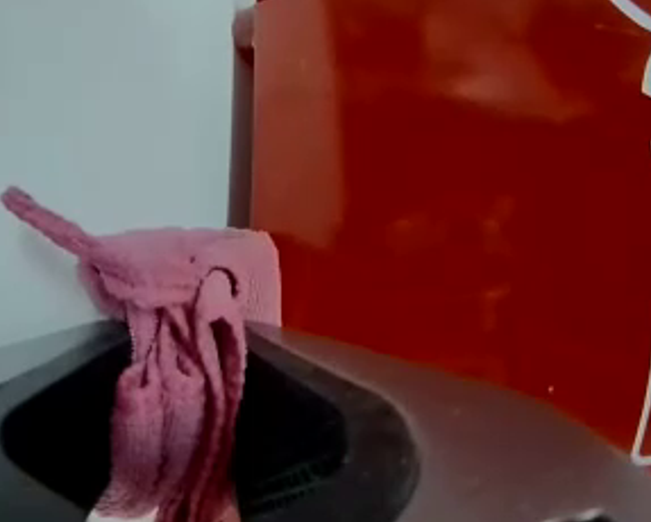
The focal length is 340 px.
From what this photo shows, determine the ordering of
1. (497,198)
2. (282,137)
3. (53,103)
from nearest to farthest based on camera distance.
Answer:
1. (53,103)
2. (497,198)
3. (282,137)

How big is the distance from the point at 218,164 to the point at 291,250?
49mm

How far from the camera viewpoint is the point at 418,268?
111mm

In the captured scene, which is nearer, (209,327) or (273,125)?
(209,327)

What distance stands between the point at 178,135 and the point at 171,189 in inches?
0.85

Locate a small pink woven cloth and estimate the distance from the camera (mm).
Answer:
(173,339), 89 mm

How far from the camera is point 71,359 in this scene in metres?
0.07

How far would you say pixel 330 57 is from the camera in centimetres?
11.4

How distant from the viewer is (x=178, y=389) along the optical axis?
8.8 cm

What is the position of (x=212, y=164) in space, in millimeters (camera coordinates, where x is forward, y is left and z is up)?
(133, 45, 38)

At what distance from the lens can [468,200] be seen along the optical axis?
10.4 centimetres

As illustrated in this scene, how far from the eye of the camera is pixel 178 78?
11.0 cm

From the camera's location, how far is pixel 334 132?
0.12m

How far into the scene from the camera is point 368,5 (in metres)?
0.11

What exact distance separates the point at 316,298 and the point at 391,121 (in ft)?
0.21

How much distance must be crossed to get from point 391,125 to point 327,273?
52mm

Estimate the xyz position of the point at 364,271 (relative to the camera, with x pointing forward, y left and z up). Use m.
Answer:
(0.117, -0.012, -0.003)

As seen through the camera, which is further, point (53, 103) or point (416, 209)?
point (416, 209)
